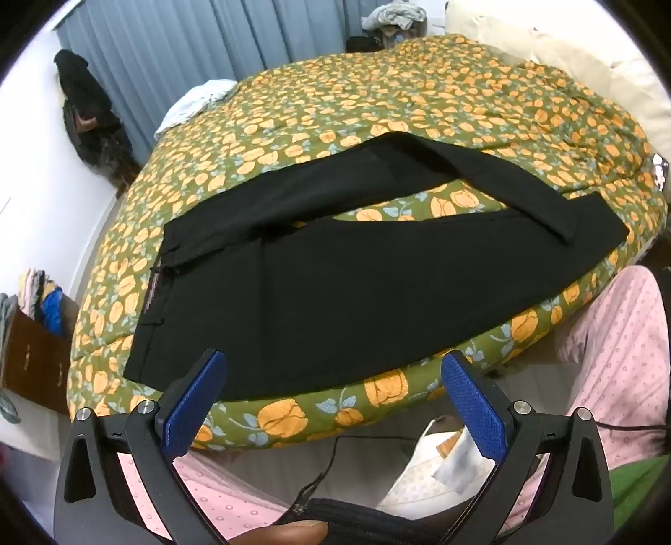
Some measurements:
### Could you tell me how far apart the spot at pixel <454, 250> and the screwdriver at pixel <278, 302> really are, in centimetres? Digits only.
not visible

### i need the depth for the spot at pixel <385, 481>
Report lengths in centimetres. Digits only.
52.7

